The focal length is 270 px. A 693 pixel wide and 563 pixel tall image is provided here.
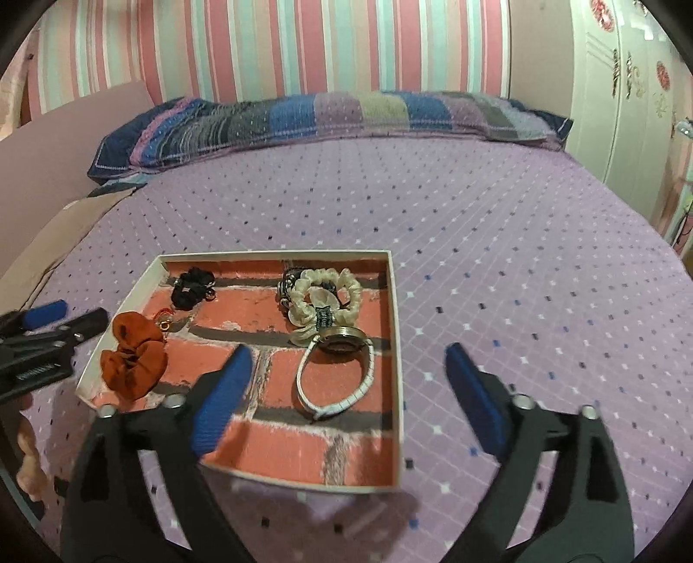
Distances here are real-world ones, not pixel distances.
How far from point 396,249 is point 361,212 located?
0.109 meters

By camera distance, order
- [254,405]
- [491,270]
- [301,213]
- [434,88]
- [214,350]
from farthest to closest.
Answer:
[434,88] → [301,213] → [491,270] → [214,350] → [254,405]

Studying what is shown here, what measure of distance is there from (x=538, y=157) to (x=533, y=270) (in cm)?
75.8

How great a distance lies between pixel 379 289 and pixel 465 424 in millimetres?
174

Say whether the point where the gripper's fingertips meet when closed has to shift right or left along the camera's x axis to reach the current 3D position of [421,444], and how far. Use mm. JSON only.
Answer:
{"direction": "right", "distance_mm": 58}

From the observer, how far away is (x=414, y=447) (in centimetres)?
17.3

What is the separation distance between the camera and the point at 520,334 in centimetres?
24.2

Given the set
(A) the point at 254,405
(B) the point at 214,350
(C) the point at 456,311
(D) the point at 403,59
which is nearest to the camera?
(A) the point at 254,405

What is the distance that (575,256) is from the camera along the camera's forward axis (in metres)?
0.327

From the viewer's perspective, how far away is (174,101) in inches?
42.00

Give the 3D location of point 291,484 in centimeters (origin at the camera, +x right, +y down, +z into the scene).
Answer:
(-3.5, 13.3, 12.9)

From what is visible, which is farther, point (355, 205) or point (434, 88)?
point (434, 88)

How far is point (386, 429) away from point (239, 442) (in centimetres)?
12.2

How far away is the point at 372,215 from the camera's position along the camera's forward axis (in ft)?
1.394

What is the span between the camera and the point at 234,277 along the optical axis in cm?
33.1

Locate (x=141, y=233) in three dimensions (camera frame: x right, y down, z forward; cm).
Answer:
(-45.4, -9.5, 46.4)

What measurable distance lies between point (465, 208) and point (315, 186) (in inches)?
11.64

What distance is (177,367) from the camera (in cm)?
23.0

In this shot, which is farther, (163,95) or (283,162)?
(163,95)

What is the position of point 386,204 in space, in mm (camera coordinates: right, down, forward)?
(70, -124, 451)

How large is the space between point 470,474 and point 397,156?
69.7cm

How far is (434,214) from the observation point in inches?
16.71

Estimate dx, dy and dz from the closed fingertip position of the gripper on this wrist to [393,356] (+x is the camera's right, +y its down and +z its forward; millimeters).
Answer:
(39, 31, 88)

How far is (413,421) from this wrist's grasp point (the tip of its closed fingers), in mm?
116

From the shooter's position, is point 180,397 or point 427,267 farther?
point 427,267

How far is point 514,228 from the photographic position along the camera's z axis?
391mm

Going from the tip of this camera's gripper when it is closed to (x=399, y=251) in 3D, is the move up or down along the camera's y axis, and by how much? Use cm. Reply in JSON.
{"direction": "up", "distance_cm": 6.9}
